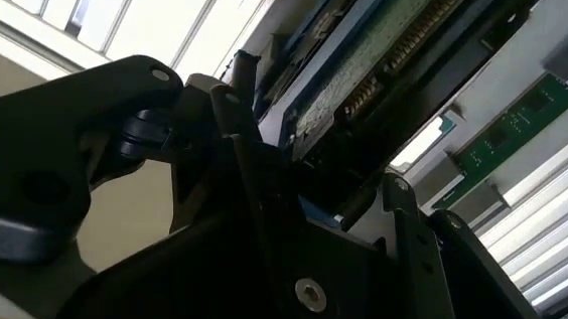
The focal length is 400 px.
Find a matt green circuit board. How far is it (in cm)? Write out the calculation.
Location: (551, 97)
Endpoints: (501, 114), (525, 143)
Apparent size = sqrt((525 - 501)^2 + (143 - 114)^2) = 38 px
True size: about 2.2 cm
Distance = focal length * true size / apparent size = 400 * 2.2 / 38 = 23.2 cm
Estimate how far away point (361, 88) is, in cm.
10.4
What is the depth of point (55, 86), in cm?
8.6
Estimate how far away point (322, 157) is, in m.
0.109
